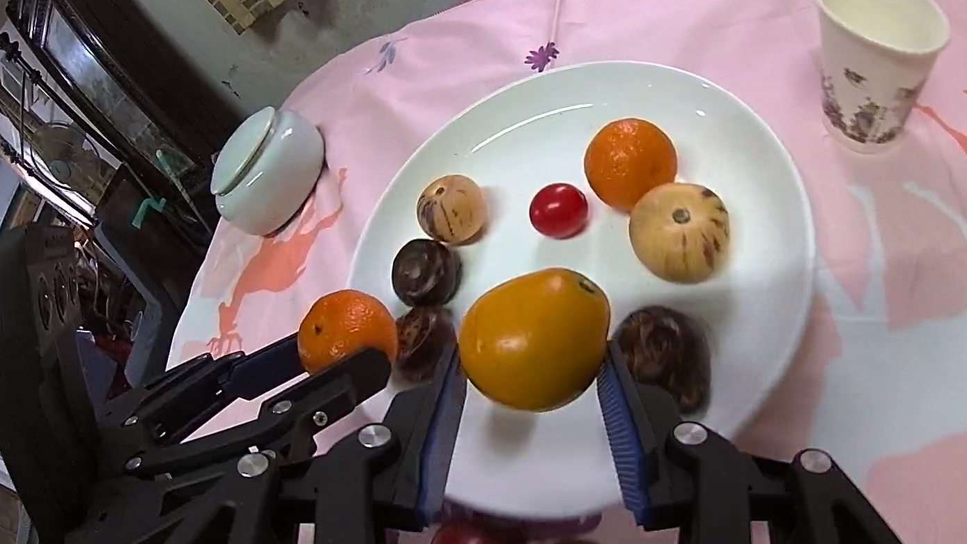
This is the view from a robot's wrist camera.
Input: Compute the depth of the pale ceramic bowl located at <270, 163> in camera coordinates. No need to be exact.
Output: 35 cm
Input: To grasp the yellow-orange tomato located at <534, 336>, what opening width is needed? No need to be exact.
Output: 4 cm
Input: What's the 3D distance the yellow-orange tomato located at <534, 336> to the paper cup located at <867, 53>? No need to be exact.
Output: 18 cm
